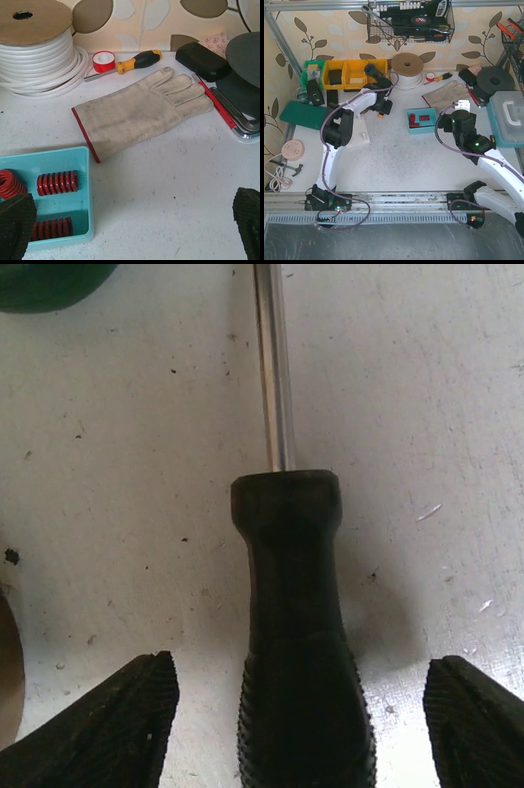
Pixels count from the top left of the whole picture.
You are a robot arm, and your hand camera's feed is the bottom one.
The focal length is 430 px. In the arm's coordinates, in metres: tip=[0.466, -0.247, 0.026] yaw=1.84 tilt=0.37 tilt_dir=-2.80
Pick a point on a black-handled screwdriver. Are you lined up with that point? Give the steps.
Black-handled screwdriver: at (292, 559)
Going straight down, the gripper lands at: (304, 680)
Gap right in the picture ≈ -0.002 m
Gap up in the picture ≈ 0.030 m
Picture right, in the arm's axes = (cos(yaw), sin(yaw)) = (cos(1.84), sin(1.84)) = (-0.266, 0.964)
Picture up, in the arm's axes = (-sin(yaw), cos(yaw)) = (-0.964, -0.266)
Move = gap right × picture right + gap up × picture up = -0.002 × (-0.266, 0.964) + 0.030 × (-0.964, -0.266) = (-0.028, -0.010) m
New position = tip + move = (0.466, -0.247) + (-0.028, -0.010) = (0.438, -0.257) m
Distance to move = √((-0.028)² + (-0.010)²) = 0.030 m
Lined up (within 0.02 m)? 0.030 ≥ 0.02, so no
